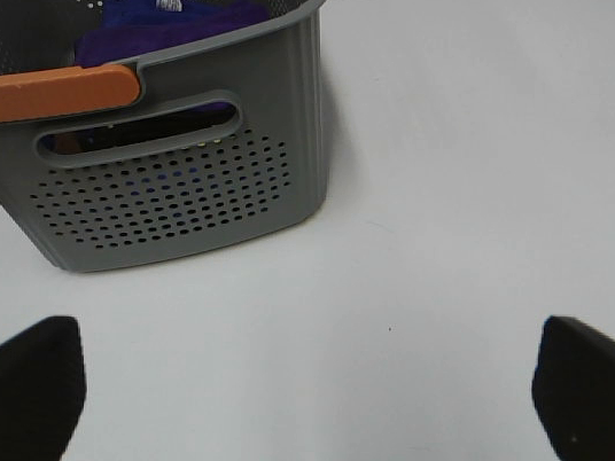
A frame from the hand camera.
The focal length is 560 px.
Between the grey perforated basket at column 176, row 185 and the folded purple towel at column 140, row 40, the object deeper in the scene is the folded purple towel.
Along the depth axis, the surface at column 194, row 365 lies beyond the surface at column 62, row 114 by 9.0 centimeters.
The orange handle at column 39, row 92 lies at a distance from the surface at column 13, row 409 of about 23.3 centimeters.
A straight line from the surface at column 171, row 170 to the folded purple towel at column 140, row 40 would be 19.6 centimeters long.
